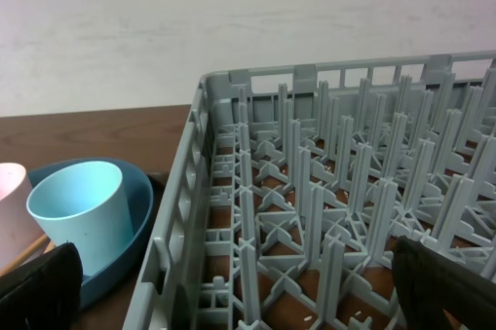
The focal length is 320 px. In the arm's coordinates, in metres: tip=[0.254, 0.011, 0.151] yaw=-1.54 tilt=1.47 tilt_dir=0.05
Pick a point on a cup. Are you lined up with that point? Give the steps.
Cup: pixel (97, 217)
Going straight down, the gripper lands: below the image
Gap right in the image ≈ -0.115 m
Gap up in the image ≈ 0.125 m
Image right, in the arm's axes = (cos(yaw), sin(yaw)) = (cos(-1.54), sin(-1.54)) = (0.031, -1.000)
Image up, in the arm's axes = (-sin(yaw), cos(yaw)) = (1.000, 0.031)
Move = gap right × image right + gap up × image up = -0.115 × (0.031, -1.000) + 0.125 × (1.000, 0.031) = (0.121, 0.119) m
New position = tip + move = (0.254, 0.011) + (0.121, 0.119) = (0.375, 0.130) m
Distance to move = √(0.121² + 0.119²) = 0.170 m
Lined up (within 0.02 m)? 0.170 ≥ 0.02, so no
